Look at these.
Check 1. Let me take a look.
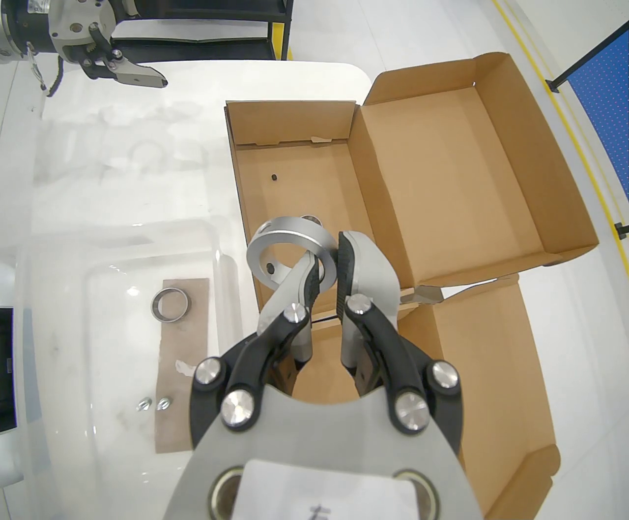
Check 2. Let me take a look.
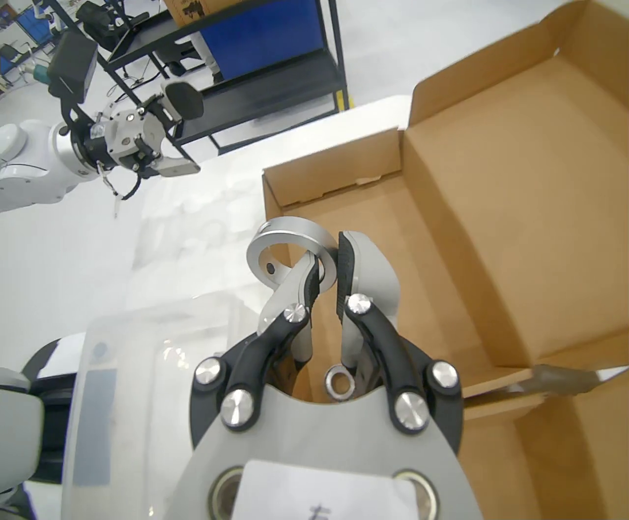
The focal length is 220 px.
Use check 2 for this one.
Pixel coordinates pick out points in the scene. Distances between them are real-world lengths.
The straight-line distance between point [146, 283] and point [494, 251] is 0.500 m.
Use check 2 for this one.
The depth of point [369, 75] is 1.511 m.
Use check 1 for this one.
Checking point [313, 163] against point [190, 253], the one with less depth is point [190, 253].
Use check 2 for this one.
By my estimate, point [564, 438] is 0.179 m from the camera.
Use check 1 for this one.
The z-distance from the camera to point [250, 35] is 1.074 m.
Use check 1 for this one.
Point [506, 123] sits 0.356 m from the camera.
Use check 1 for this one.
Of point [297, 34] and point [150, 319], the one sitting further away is point [297, 34].
